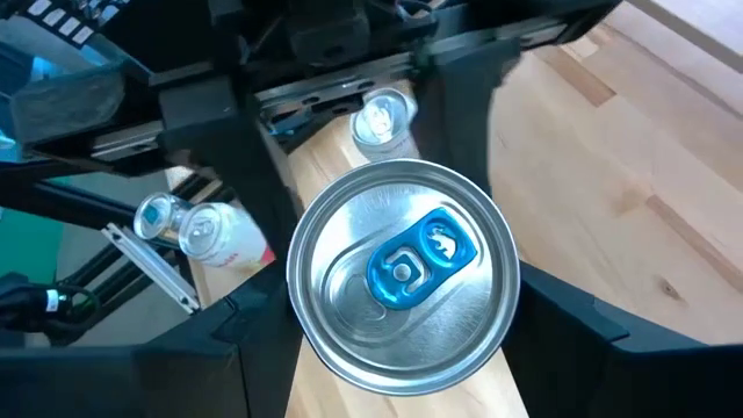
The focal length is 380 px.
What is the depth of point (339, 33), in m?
0.11
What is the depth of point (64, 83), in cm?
10.4
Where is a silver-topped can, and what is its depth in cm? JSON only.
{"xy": [164, 209], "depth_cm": 39.6}
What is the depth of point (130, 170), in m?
0.14
